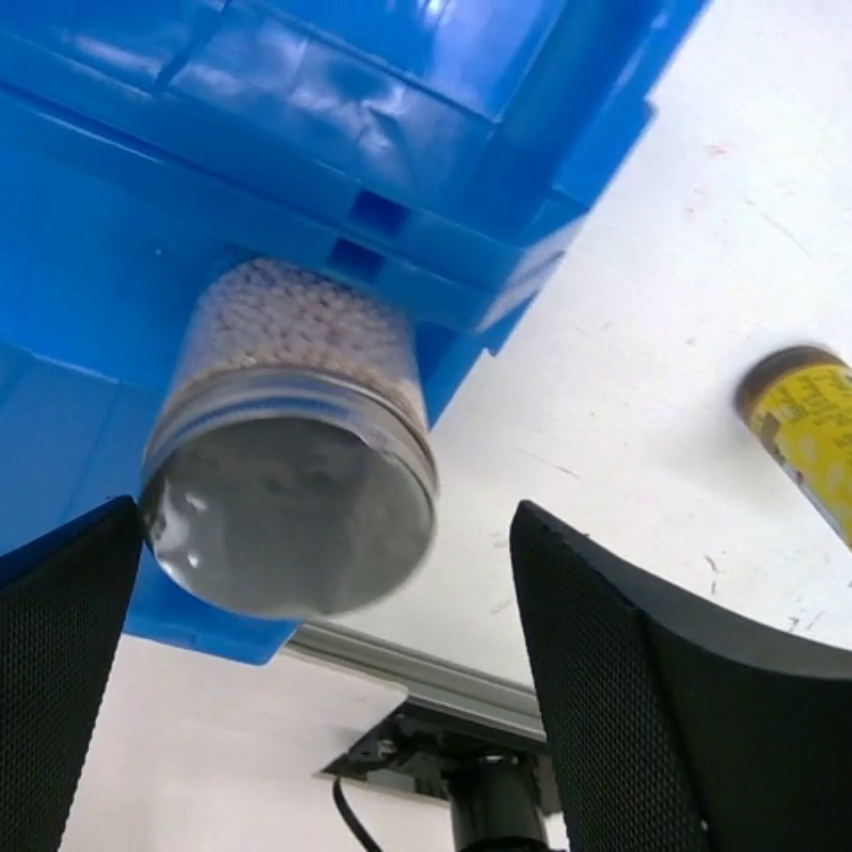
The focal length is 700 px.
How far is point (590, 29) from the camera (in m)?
0.196
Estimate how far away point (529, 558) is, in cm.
13.0
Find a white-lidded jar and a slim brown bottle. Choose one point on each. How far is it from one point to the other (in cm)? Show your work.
White-lidded jar: at (288, 483), depth ≈ 13.3 cm
Slim brown bottle: at (804, 403), depth ≈ 26.8 cm
Gap in the image plane ≈ 18.9 cm
Depth gap = 26.8 − 13.3 = 13.5 cm
Straight-line distance = √(gap in the image plane² + depth gap²) = √(18.9² + 13.5²) = 23.2 cm
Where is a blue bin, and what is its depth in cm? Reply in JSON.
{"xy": [23, 181], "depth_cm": 24.1}
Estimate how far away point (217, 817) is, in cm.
56.1
